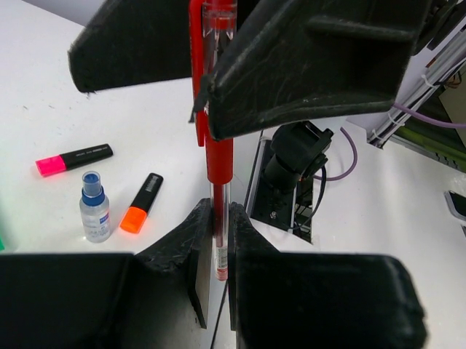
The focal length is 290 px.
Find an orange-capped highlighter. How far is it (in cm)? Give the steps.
Position in the image: (133, 221)
Endpoints: (134, 198), (150, 207)
Span in the image = sqrt((150 - 134)^2 + (207 - 198)^2) = 18 px
Actual span: about 2.6 cm
Distance from the camera = focal length * actual span / span in the image = 290 * 2.6 / 18 = 41.9 cm
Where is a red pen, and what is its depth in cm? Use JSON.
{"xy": [212, 17], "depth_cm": 7.5}
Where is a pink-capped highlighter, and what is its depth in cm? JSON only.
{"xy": [67, 161], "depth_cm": 41.8}
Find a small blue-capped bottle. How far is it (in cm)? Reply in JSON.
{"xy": [95, 203], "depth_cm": 30.9}
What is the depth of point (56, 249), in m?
0.357
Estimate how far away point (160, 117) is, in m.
0.555
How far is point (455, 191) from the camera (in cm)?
72.5
